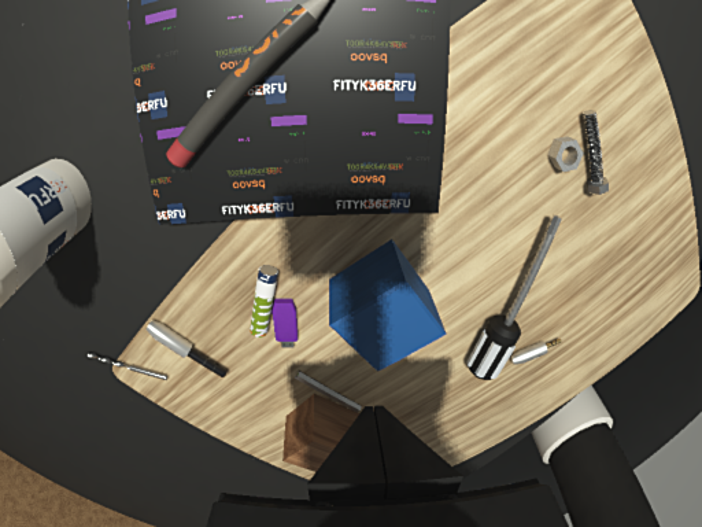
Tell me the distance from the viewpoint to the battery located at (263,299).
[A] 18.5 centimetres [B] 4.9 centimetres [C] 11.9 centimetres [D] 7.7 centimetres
[A] 18.5 centimetres
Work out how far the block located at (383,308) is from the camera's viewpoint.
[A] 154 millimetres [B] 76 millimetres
[A] 154 millimetres
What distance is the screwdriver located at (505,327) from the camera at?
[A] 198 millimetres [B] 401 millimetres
[A] 198 millimetres
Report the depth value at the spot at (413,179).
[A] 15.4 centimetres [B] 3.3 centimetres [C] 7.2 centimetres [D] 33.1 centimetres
[A] 15.4 centimetres
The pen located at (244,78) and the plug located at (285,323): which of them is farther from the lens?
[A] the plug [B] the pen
[A] the plug
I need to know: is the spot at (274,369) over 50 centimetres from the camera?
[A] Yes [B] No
[B] No
